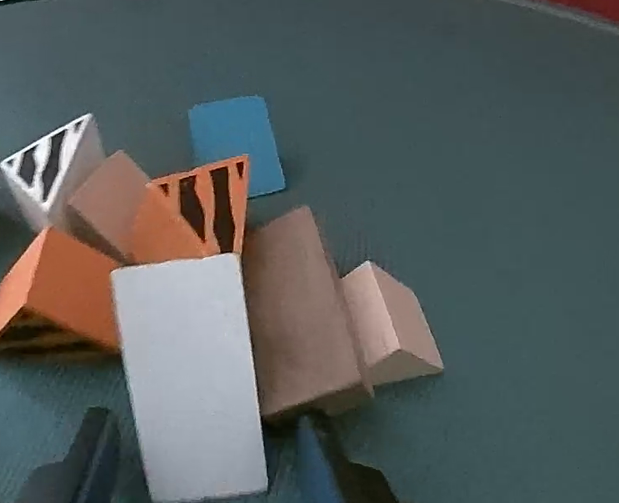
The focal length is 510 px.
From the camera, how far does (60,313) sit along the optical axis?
0.404 feet

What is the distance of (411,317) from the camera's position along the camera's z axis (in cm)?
14.5

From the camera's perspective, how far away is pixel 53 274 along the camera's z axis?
0.127 metres

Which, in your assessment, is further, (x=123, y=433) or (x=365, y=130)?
(x=365, y=130)

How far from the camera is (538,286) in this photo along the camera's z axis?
0.172 metres

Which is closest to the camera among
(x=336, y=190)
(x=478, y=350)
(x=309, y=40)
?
(x=478, y=350)

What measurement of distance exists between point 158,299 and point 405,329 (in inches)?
2.60

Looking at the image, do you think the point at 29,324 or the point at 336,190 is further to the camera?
the point at 336,190

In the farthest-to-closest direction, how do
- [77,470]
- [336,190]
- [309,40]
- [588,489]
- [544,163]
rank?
[309,40], [544,163], [336,190], [588,489], [77,470]

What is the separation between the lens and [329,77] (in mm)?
265

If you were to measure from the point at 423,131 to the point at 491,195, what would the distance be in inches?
1.90

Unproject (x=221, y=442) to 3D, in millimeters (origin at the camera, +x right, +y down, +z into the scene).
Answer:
(-20, 45, 114)

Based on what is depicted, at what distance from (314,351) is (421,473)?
0.044m

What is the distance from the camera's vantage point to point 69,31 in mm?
311

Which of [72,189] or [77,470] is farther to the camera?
[72,189]

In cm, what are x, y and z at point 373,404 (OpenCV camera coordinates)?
(1.9, 4.1, 13.7)

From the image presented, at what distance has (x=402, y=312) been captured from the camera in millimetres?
141

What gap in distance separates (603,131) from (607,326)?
14.8cm

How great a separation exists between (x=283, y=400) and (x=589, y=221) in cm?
15.9

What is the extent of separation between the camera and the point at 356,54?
0.946 feet

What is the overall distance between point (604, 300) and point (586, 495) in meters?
0.076

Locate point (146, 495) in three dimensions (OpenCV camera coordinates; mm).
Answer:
(-39, 61, 113)

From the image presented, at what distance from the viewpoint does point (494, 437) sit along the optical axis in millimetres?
132
